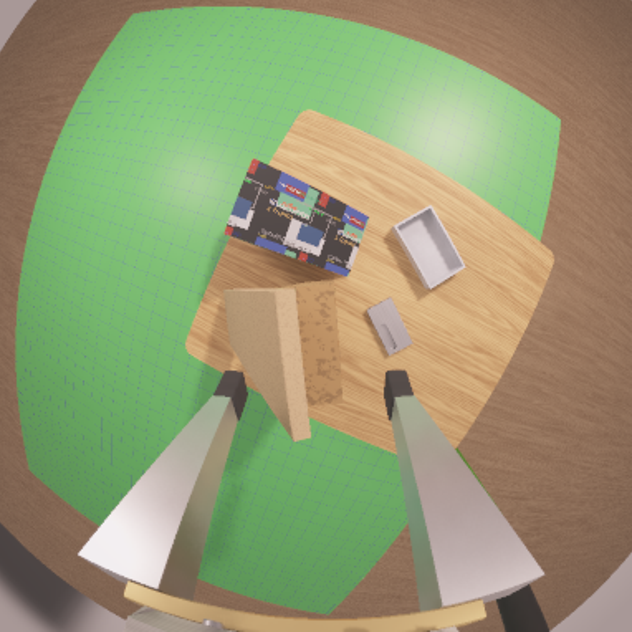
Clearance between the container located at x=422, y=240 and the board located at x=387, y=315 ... 4.4 centimeters
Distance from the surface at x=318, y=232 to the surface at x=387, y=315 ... 12.5 centimeters
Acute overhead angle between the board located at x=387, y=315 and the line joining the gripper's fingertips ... 63 degrees
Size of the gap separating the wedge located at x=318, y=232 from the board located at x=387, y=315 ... 4.4 centimeters
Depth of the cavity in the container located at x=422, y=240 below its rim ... 1.8 centimeters
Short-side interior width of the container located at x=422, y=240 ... 4.8 centimeters
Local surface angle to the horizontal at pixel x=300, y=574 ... 0 degrees
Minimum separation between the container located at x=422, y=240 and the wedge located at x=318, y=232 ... 2.8 centimeters
